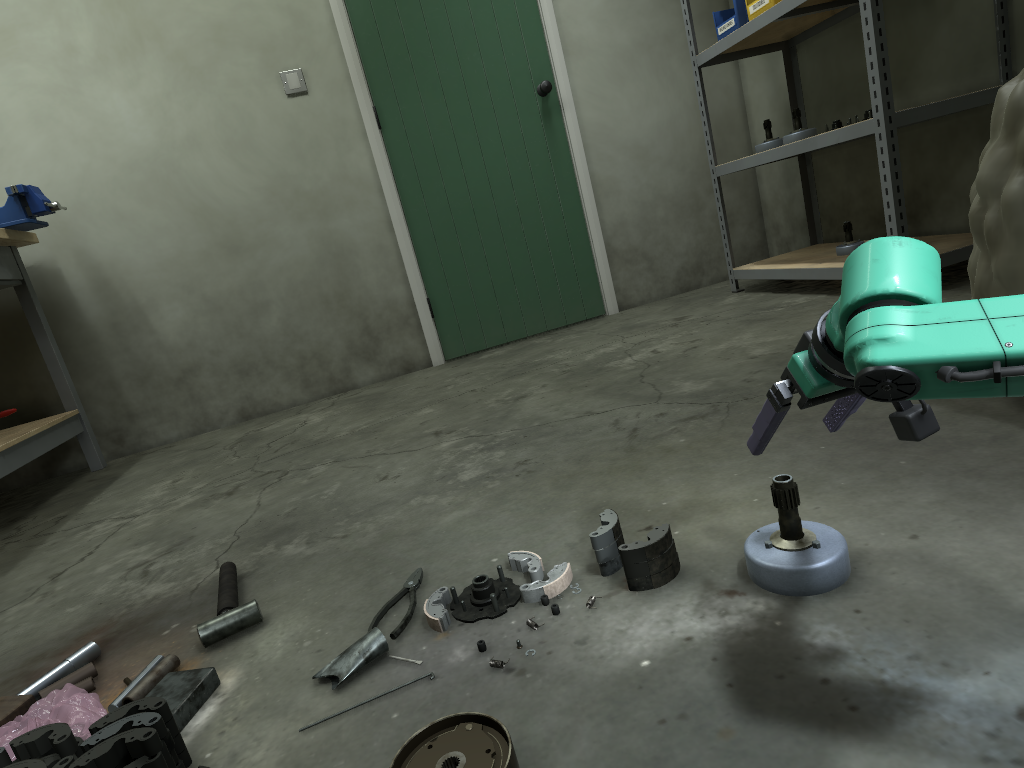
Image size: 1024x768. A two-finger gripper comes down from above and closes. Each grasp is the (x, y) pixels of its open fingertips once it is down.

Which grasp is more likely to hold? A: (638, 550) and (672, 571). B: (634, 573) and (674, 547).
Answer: A

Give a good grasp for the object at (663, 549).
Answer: [[621, 574], [681, 548]]

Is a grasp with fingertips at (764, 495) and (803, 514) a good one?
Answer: Yes

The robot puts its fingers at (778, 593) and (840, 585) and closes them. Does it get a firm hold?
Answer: No

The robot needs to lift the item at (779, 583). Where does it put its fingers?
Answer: [[763, 505], [809, 502]]

